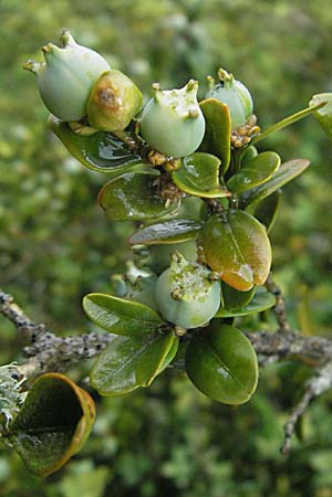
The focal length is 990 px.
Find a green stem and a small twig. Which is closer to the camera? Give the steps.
Green stem: at (288, 122), depth ≈ 11.5 cm
Small twig: at (278, 305), depth ≈ 14.3 cm
Depths: 11.5 < 14.3
Closer: green stem
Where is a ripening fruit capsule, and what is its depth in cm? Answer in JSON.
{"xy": [66, 76], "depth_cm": 10.5}
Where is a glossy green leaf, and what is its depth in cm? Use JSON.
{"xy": [52, 423], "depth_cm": 10.8}
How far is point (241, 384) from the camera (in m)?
0.117
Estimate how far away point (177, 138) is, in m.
0.109
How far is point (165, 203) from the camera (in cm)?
11.9
